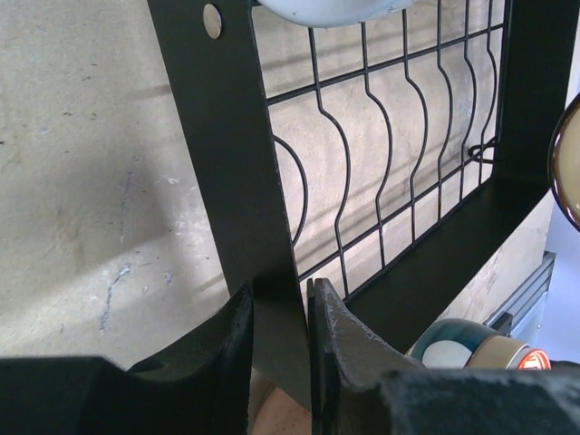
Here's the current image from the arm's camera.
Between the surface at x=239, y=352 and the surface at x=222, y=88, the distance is 0.080 meters.
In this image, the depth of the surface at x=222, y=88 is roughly 0.125 meters.
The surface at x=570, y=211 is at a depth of 0.206 meters.
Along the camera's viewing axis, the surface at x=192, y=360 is 0.076 meters out.
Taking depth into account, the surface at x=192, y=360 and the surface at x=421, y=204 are 0.270 meters apart.
